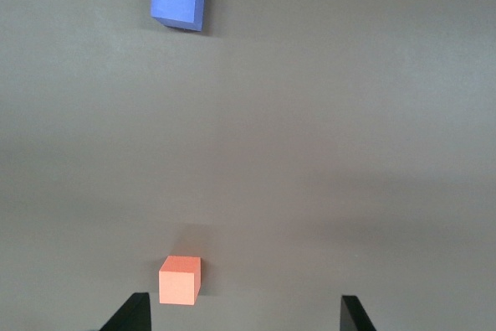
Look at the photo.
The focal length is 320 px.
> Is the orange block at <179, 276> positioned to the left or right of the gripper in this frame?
Left
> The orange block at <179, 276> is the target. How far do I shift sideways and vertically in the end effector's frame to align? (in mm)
Left by 140 millimetres, down by 143 millimetres
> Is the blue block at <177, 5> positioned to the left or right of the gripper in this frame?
Left
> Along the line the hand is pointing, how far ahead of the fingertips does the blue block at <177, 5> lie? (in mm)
311 millimetres
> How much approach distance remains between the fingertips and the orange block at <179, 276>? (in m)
0.374 metres
